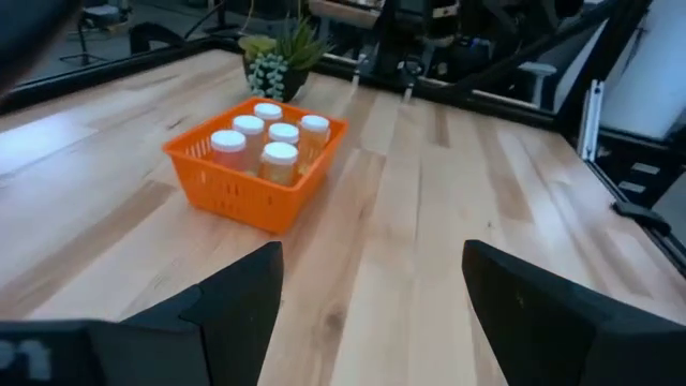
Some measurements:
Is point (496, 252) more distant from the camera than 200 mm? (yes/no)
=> no
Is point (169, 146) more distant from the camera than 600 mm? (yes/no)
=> no
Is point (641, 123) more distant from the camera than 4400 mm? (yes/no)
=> no
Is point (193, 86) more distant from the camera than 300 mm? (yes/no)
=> yes
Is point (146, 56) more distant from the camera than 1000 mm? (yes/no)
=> no
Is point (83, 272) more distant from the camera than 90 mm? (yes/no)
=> yes
